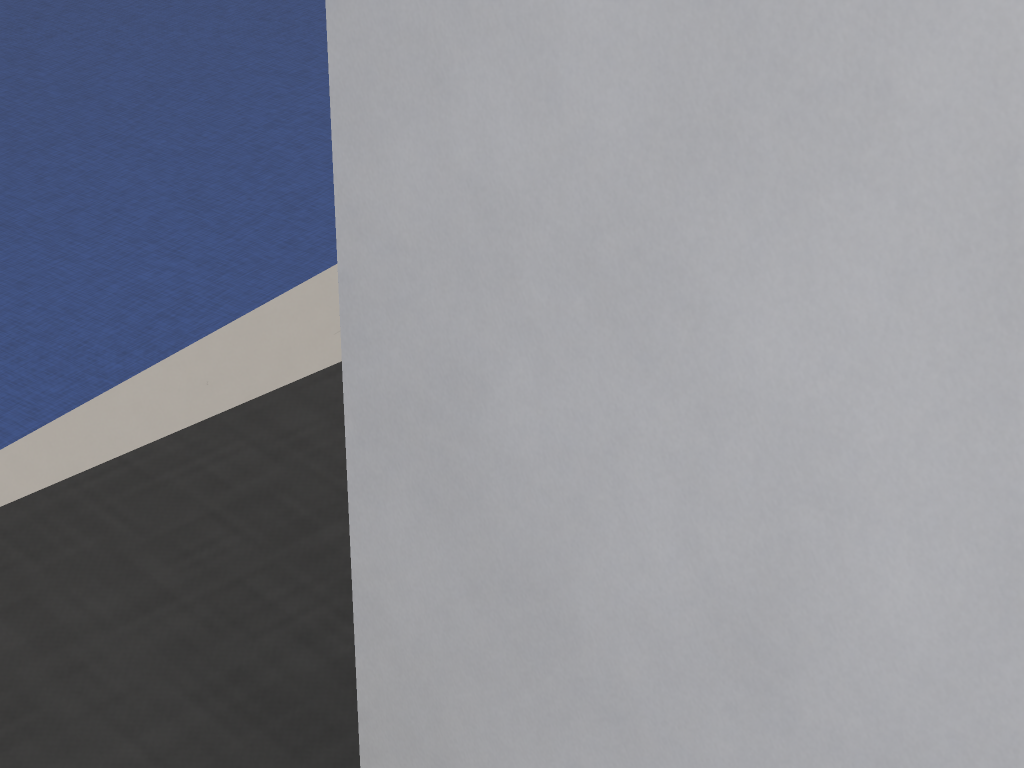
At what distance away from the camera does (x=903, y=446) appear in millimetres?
195

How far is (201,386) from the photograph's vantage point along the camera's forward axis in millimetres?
528

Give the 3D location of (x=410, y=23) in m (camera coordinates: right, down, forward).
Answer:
(-0.013, -0.045, 0.247)

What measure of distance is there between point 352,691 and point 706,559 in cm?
20.2

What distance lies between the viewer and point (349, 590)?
0.448 m

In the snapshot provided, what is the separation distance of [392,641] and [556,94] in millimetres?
110

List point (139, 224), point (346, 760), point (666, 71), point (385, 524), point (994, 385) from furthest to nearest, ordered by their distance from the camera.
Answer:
1. point (139, 224)
2. point (346, 760)
3. point (385, 524)
4. point (666, 71)
5. point (994, 385)

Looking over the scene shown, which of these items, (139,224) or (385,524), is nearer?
(385,524)

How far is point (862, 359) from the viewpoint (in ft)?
0.642

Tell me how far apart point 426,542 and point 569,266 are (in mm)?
66

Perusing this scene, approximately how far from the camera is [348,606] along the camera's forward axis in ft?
1.452

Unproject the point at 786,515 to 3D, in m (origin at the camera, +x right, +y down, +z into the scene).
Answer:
(0.030, 0.014, 0.213)

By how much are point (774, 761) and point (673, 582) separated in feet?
0.078

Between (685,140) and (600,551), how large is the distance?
0.199 feet

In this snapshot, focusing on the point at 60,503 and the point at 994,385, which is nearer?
the point at 994,385

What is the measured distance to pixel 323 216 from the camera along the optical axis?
2.696 metres

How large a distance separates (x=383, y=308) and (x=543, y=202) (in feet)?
0.156

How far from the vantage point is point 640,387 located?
0.752 ft

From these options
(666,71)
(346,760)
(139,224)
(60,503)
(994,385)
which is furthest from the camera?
(139,224)

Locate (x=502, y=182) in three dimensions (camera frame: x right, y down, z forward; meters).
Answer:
(-0.001, -0.024, 0.241)

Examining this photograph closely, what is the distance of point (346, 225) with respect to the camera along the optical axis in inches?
10.91

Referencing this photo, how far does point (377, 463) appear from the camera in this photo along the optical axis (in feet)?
0.955
